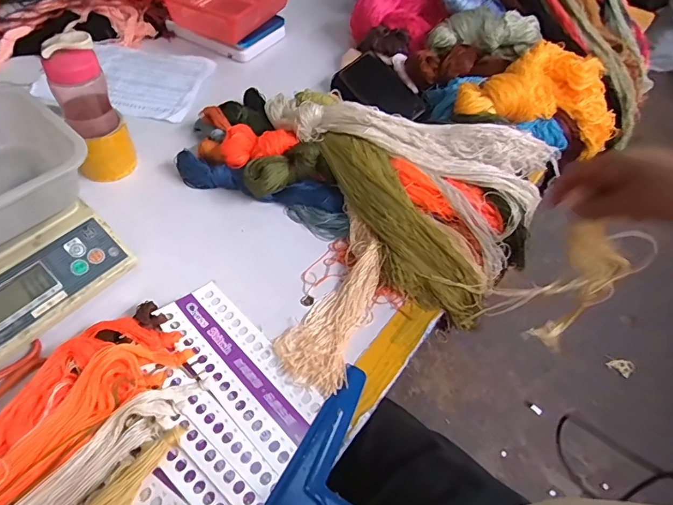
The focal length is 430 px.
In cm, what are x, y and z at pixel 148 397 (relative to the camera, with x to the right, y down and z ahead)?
(-18.7, 14.4, 40.4)

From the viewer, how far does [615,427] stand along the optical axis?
4.179ft

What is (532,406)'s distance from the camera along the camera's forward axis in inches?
46.65

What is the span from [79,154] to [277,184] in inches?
9.76

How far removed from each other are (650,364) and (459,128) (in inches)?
42.58

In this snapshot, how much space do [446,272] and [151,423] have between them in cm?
37.8

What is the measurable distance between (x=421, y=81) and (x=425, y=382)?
30.64 inches

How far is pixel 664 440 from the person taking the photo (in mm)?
1273

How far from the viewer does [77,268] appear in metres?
0.467

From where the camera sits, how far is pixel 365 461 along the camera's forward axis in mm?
541

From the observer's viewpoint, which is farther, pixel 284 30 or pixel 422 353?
pixel 422 353

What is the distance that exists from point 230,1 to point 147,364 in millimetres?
846

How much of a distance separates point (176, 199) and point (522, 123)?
1.830 feet

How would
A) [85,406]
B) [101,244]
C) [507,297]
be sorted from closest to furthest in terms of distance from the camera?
[85,406], [101,244], [507,297]

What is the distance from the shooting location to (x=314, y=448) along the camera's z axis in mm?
416

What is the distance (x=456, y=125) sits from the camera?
0.648 m

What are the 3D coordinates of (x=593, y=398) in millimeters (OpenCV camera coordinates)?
(712, 410, 1268)

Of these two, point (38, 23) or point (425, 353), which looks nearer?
point (38, 23)

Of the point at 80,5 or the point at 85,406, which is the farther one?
the point at 80,5

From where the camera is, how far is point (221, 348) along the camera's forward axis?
0.469 meters

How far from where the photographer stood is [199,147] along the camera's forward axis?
0.643 m

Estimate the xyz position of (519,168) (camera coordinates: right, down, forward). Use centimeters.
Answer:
(27.4, -12.8, 68.1)

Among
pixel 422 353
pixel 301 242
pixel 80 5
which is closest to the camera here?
pixel 301 242
